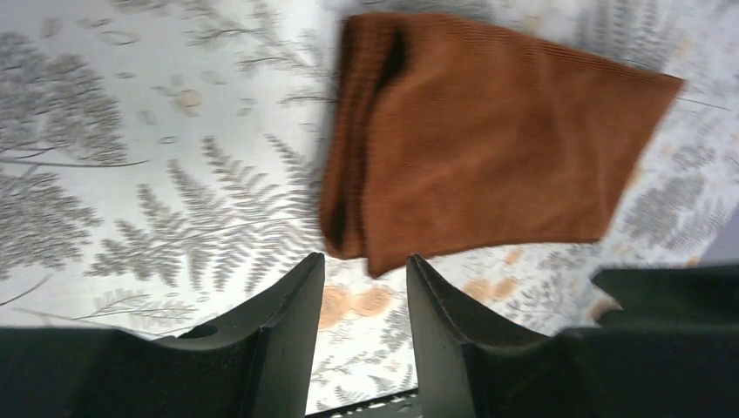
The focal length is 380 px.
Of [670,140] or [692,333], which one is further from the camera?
[670,140]

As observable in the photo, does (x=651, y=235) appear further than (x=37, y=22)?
Yes

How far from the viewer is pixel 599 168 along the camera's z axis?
0.972ft

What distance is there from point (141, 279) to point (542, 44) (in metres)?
0.258

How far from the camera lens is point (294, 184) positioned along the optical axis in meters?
0.206

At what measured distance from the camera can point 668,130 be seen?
362 millimetres

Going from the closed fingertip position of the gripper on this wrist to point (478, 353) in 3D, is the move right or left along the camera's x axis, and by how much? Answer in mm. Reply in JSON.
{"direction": "right", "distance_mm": 18}

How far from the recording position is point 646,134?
1.008 ft

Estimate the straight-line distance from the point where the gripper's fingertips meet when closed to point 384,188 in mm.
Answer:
78

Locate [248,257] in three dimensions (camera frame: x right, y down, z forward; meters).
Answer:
(-0.070, 0.026, 0.214)

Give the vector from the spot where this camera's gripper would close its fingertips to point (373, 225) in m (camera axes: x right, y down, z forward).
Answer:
(0.004, -0.011, 0.076)

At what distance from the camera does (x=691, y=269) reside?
0.657 ft

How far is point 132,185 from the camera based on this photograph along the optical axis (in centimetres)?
16.9

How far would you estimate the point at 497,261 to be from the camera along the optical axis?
33.3 cm

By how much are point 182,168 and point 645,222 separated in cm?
48.8

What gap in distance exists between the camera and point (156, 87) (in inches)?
6.13

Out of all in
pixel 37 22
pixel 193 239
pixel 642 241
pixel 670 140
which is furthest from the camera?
pixel 642 241

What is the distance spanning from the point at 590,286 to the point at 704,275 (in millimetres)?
272

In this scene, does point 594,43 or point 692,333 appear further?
point 594,43

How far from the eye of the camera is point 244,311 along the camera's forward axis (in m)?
0.089

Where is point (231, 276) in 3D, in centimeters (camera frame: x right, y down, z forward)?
(-8.0, 3.7, 21.5)

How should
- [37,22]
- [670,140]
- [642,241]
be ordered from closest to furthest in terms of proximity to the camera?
[37,22] < [670,140] < [642,241]

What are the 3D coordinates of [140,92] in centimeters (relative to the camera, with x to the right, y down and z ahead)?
(-9.6, -5.0, 15.4)

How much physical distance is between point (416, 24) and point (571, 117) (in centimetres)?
14.3

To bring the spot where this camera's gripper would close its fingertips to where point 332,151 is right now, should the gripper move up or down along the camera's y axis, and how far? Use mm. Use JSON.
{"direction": "up", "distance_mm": 52}

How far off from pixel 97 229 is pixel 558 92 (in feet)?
0.896

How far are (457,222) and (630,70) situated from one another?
16.5 centimetres
